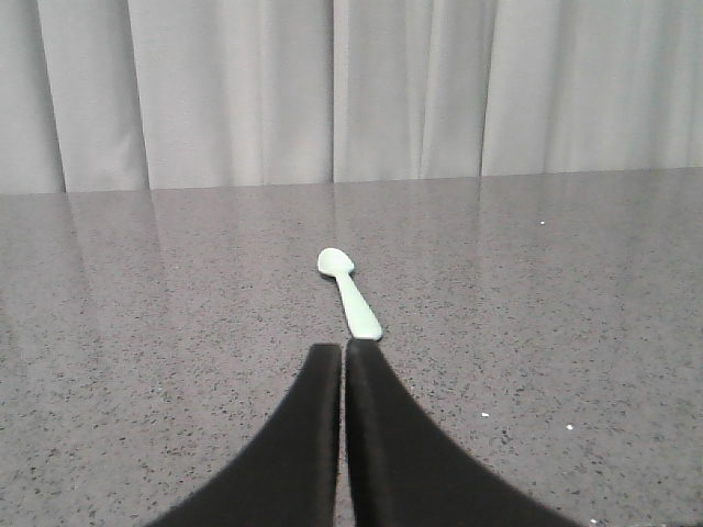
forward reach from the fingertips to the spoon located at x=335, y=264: 0.350 m
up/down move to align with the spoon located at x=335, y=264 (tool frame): down: 0.128 m
